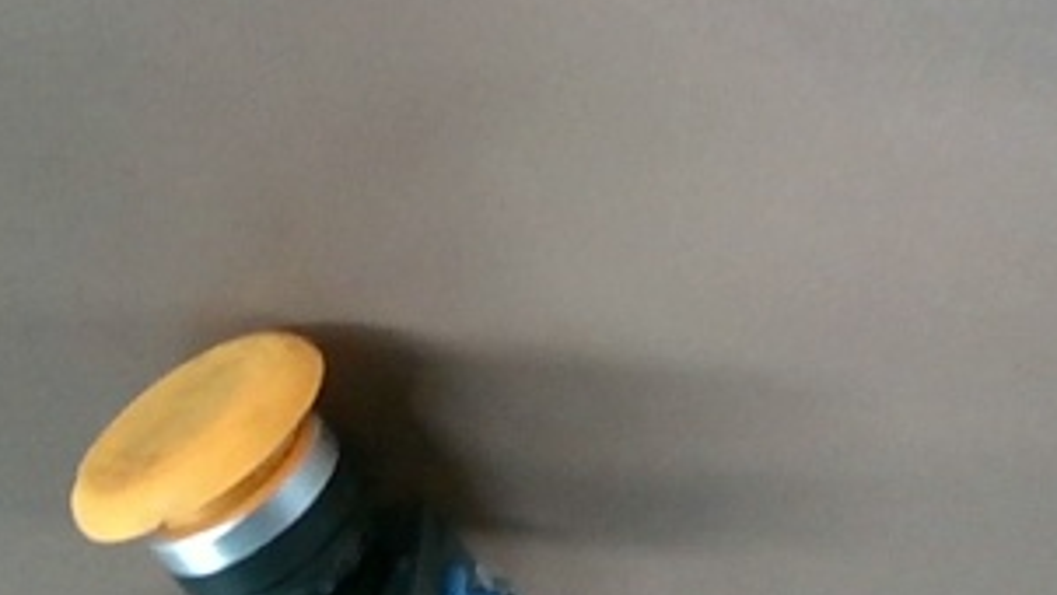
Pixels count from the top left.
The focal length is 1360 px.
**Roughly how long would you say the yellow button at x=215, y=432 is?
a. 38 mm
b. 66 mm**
a

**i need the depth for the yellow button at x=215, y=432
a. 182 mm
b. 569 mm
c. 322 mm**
a

